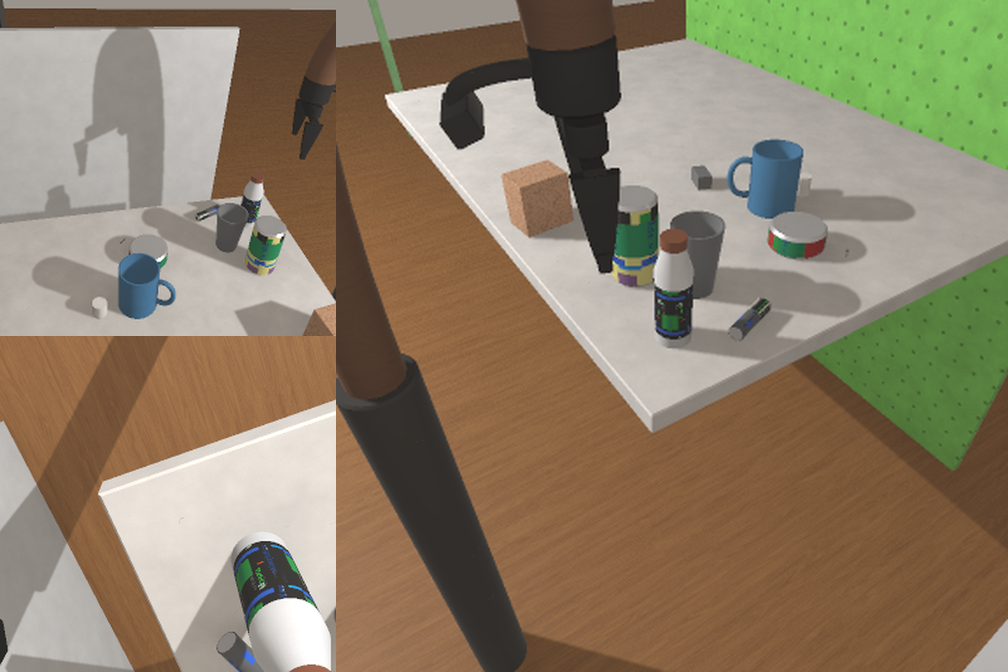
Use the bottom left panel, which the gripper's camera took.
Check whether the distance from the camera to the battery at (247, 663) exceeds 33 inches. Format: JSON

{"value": false}

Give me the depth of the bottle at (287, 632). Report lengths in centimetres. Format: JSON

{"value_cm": 23.7}

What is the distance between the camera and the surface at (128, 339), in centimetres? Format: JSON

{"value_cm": 97.2}

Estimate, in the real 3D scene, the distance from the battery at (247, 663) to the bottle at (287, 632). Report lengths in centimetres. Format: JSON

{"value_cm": 13.7}

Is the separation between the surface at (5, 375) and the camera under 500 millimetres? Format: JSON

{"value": false}

